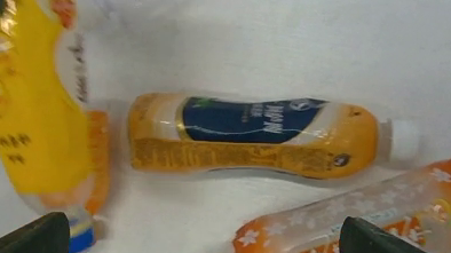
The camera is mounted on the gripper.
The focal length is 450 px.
Cropping away the lower part of the picture bit by bit, which of the orange star-patterned bottle at (308, 239) or the dark-labelled orange bottle at (250, 135) is the last to remain?
1: the orange star-patterned bottle
2: the dark-labelled orange bottle
2
If you stood opposite the camera facing the lens, which side is the orange star-patterned bottle at (308, 239) on, right or left?
1: right
2: left
2
